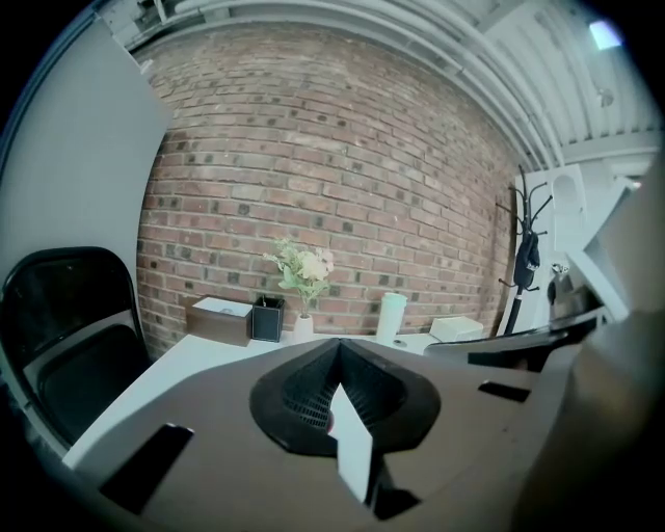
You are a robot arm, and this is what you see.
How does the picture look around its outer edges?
The wide-angle lens bends the scene, and the corners fade to black.
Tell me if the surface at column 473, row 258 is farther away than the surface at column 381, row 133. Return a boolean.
true
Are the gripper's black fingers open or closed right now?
Closed, tips together
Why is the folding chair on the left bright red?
It isn't red; the chair on the left is black.
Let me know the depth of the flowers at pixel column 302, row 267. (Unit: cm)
37.6 cm
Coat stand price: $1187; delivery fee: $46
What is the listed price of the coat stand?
$1187
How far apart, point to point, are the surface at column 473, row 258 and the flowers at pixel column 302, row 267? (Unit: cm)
92.8 cm
